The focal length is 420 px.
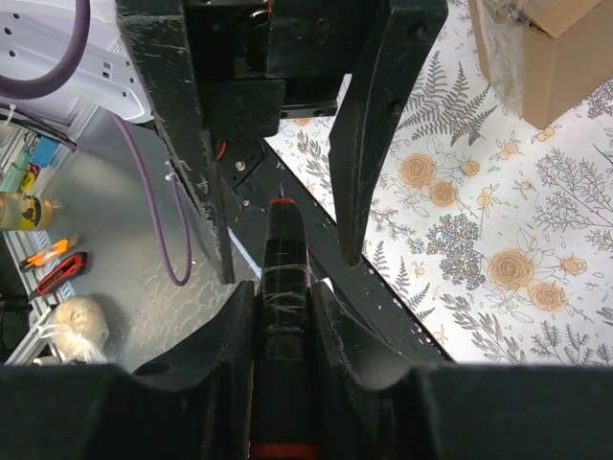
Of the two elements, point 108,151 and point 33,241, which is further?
point 33,241

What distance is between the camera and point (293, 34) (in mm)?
154

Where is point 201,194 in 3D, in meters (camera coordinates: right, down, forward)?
(-0.044, -0.015, 0.172)

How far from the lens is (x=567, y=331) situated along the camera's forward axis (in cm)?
41.3

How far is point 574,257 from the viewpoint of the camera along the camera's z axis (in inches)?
16.35

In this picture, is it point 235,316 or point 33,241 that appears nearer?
point 235,316

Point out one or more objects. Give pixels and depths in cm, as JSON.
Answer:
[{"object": "knife", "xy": [283, 259], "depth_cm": 14.8}, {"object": "metal shelf", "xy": [115, 277], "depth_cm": 70.4}]

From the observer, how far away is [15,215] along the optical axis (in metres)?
0.748

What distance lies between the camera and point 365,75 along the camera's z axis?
0.161 metres

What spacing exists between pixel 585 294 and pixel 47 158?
0.912m

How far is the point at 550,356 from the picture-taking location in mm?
417

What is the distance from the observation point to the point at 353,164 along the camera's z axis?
17.8 cm

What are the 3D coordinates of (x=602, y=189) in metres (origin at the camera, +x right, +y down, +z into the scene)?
(0.285, -0.039, 0.409)

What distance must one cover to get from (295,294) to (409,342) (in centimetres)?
38.2

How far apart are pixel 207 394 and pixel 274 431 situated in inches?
1.66

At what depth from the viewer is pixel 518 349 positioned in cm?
43.0

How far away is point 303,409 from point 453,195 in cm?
41.2

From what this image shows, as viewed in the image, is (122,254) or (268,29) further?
(122,254)
